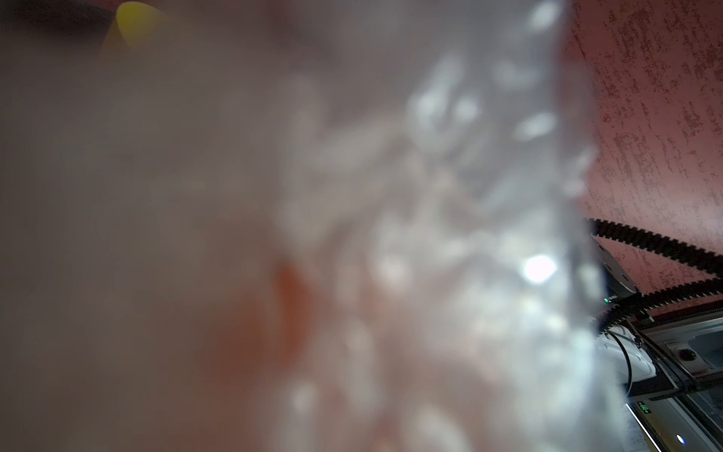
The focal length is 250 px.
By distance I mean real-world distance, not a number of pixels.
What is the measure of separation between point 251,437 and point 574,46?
0.745 metres

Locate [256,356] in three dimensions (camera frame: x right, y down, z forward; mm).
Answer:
(-41, 49, 101)

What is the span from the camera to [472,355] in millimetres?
152

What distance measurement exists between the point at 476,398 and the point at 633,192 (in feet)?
2.362

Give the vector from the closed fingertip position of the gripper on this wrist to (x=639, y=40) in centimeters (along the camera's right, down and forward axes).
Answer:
(53.3, -37.6, 38.5)

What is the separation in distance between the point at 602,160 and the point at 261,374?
72.6cm

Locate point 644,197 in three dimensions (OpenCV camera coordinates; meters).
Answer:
(0.600, -0.053, 0.532)

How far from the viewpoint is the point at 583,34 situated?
0.498 meters

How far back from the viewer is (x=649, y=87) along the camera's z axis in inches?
19.37

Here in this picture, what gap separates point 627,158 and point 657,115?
83 millimetres

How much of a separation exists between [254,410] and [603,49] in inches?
29.96

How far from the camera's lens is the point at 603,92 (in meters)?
0.510

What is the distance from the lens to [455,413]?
187 mm

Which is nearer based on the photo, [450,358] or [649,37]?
[450,358]

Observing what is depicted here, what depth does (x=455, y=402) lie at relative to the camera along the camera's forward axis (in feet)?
0.621

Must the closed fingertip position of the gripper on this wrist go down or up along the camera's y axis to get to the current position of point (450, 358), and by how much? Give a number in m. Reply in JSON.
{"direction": "down", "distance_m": 0.040}

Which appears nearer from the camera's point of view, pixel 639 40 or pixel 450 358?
pixel 450 358

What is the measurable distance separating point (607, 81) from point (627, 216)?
267mm

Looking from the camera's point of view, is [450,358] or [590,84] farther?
[590,84]

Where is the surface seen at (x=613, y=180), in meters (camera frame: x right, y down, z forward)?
(0.543, -0.088, 0.539)

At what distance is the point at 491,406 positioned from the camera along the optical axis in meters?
0.070

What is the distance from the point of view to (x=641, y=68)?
0.488 meters

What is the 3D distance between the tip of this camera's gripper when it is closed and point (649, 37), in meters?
0.765

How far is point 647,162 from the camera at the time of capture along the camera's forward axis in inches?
20.40
